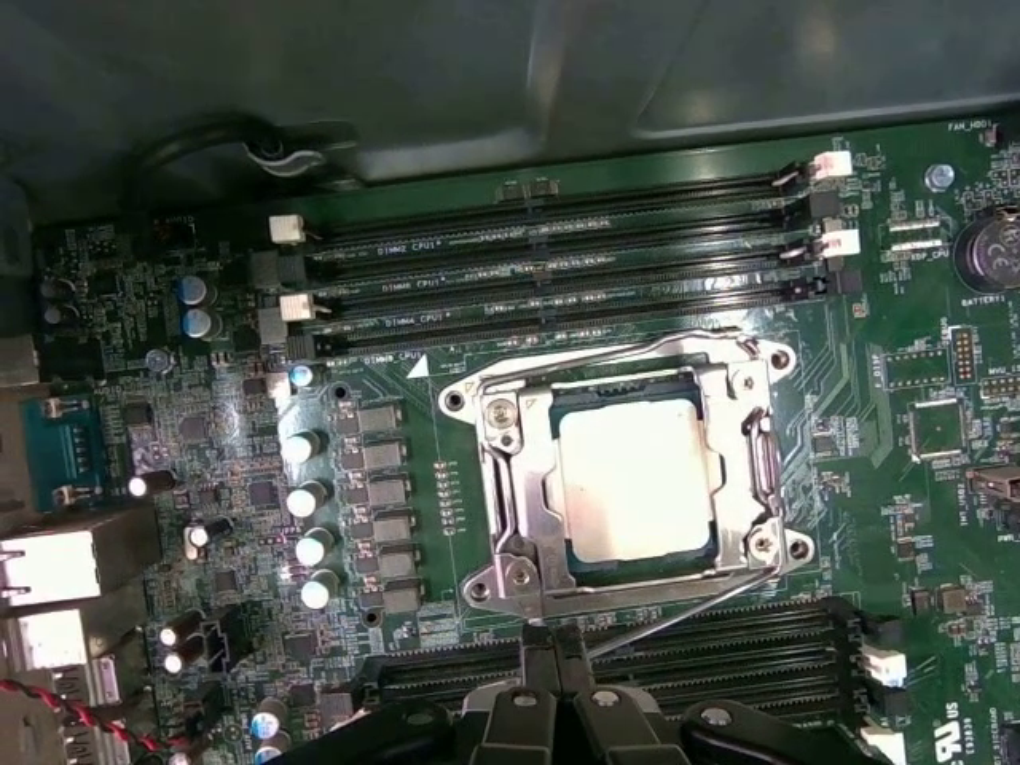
Work out how far the closed silvery cpu cover @ (751, 469) is from the dull silver square cpu @ (633, 478).
Answer:
3.4 cm
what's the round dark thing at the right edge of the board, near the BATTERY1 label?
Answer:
a coin cell battery
Give your best guess for how wide the dull silver square cpu @ (633, 478) is.
Answer:
4.0 cm
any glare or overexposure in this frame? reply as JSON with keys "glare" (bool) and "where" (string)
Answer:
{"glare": true, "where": "bright metal surfaces, including the top of the square chip and the ports on the left"}
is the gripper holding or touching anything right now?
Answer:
The closed jaws are at the metal levers on the near side of the CPU socket, but I can't tell for sure whether they're gripping one.
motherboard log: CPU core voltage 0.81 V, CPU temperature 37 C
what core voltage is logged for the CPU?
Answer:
The logged CPU core voltage is 0.81 V.
